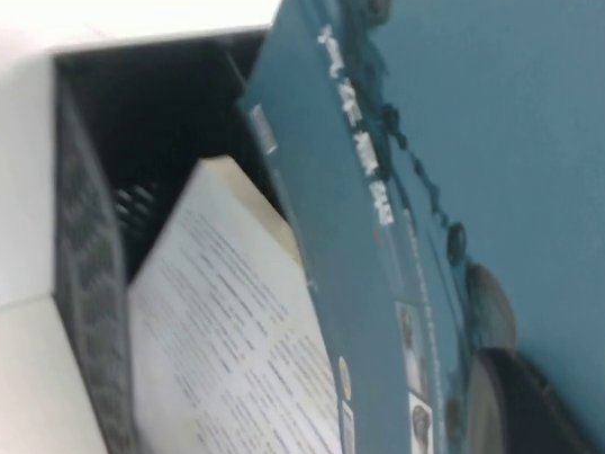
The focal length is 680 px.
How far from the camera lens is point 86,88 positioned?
33.8 centimetres

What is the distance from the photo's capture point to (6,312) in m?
0.48

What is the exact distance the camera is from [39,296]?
0.50m

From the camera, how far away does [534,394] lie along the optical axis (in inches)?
3.58

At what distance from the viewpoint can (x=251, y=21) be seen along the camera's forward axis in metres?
0.37

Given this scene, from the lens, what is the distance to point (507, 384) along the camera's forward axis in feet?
0.31

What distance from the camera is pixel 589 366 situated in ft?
0.30

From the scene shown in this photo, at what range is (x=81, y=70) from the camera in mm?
329

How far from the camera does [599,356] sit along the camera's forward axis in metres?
0.09
